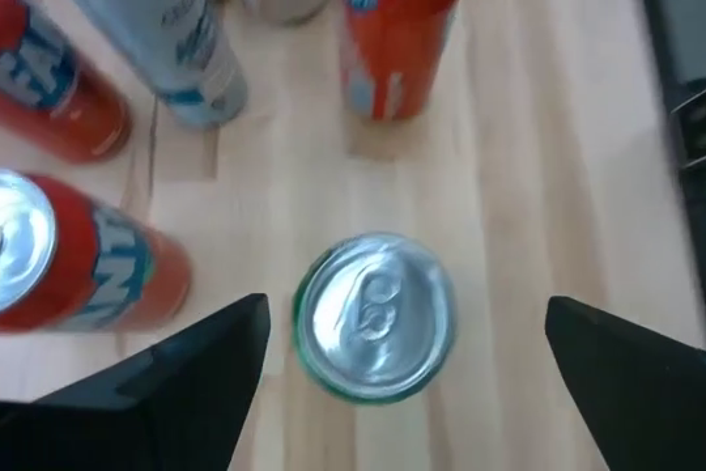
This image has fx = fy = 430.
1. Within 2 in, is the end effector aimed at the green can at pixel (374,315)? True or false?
True
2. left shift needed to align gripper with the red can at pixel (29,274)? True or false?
True
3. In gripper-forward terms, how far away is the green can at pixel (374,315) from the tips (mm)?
33 mm
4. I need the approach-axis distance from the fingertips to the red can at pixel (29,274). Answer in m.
0.04 m
